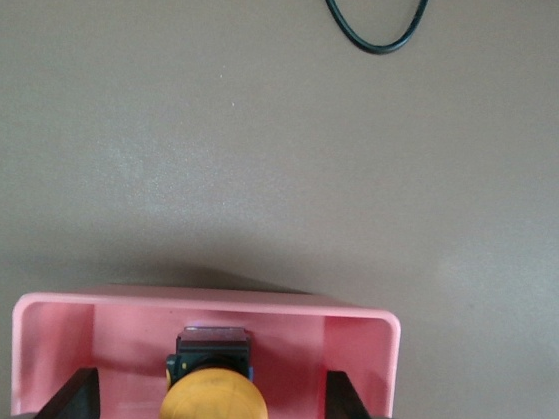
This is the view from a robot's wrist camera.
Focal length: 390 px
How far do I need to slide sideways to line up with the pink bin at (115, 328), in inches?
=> Left by 2.2 inches.
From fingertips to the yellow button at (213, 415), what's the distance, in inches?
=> ~1.3 inches.
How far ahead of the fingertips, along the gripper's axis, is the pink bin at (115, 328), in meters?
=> ~0.046 meters.
